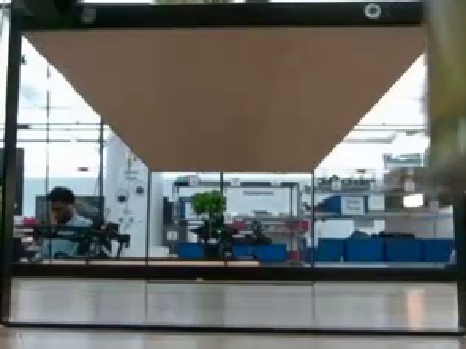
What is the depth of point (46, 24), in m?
0.18
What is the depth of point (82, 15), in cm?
18.4
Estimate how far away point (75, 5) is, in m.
0.19
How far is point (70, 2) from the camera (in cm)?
17.6
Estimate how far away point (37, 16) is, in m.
0.18
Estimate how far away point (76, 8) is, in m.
0.18
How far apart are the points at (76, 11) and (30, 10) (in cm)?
1.6
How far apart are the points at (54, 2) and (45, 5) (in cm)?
0.6
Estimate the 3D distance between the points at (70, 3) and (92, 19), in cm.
1.5
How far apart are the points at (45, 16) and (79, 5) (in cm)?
1.4
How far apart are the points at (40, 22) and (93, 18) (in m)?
0.02
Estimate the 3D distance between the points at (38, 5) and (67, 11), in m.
0.01
